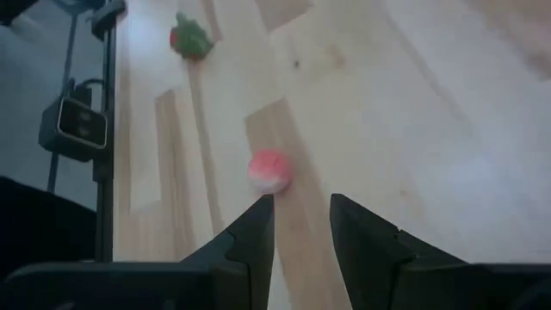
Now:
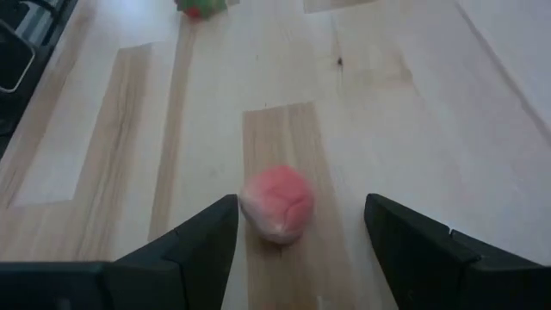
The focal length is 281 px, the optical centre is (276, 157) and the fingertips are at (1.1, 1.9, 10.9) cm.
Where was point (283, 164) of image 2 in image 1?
[275, 145]
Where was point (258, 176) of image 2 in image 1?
[259, 157]
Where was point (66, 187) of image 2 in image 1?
[155, 192]
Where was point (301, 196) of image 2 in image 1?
[287, 164]
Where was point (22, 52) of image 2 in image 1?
[101, 121]
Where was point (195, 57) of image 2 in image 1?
[203, 89]
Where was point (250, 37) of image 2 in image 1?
[234, 63]
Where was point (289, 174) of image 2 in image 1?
[279, 153]
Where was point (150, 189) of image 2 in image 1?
[202, 181]
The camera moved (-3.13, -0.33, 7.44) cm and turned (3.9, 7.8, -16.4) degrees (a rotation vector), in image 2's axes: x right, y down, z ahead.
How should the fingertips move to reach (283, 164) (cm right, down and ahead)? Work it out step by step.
In image 1: (275, 145)
Lens distortion: small
Without the rotation = (275, 145) rotated by (-3.9, -7.8, 16.4) degrees = (238, 159)
Disparity in x = 238 - 283 = -45 px
Pixels from centre = 238 - 276 = -38 px
Depth = (focal length * move right - pixels from centre * move ahead) / disparity = (281 * (-3.13) - (-38) * 7.44) / (-45) = (-879.53 - (-282.72)) / (-45) = -596.81 / (-45) = 13.3 cm
Right of the camera = (x - centre x) * depth / focal length = (283 - 276) * 13.3 / 281 = 0.3 cm
Down from the camera = (y - centre y) * depth / focal length = (164 - 157) * 13.3 / 281 = 0.3 cm
Offset = (right, down, depth) - fingertips = (0.3, 0.3, 13.3) - (1.1, 1.9, 10.9) = (-0.8, -1.6, 2.4) cm
Between the fingers? no
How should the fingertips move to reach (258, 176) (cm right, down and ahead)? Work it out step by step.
In image 1: (259, 157)
Lens distortion: small
Without the rotation = (259, 157) rotated by (-3.9, -7.8, 16.4) degrees = (218, 166)
Disparity in x = 218 - 258 = -40 px
Pixels from centre = 218 - 276 = -58 px
Depth = (focal length * move right - pixels from centre * move ahead) / disparity = (281 * (-3.13) - (-58) * 7.44) / (-40) = (-879.53 - (-431.52)) / (-40) = -448.01 / (-40) = 11.2 cm
Right of the camera = (x - centre x) * depth / focal length = (258 - 276) * 11.2 / 281 = -0.7 cm
Down from the camera = (y - centre y) * depth / focal length = (176 - 157) * 11.2 / 281 = 0.8 cm
Offset = (right, down, depth) - fingertips = (-0.7, 0.8, 11.2) - (1.1, 1.9, 10.9) = (-1.8, -1.1, 0.3) cm
Between the fingers? maybe
